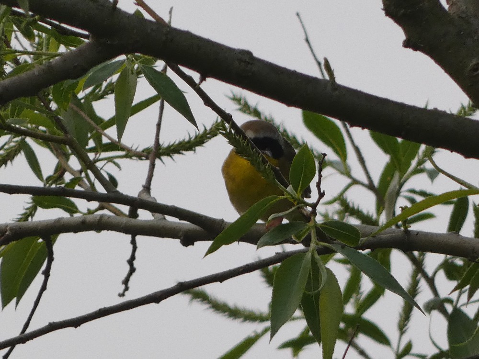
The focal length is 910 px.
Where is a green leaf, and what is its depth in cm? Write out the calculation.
Position in the image: (375, 272)
Edge pixels: (325, 243), (423, 311)
Apparent size = √((423 - 325)² + (311 - 243)²) = 119 px
Actual size ≈ 6.5 cm
Depth = focal length × actual size / apparent size = 910 × 6.5 / 119 = 49.7 cm
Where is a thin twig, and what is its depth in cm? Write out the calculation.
Position in the image: (311, 47)
Edge pixels: (296, 12), (324, 78)
Apparent size = √((324 - 296)² + (78 - 12)²) = 72 px
Actual size ≈ 5.1 cm
Depth = focal length × actual size / apparent size = 910 × 5.1 / 72 = 64.5 cm
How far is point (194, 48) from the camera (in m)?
0.508
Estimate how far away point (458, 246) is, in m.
0.591
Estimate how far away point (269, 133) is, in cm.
94.7
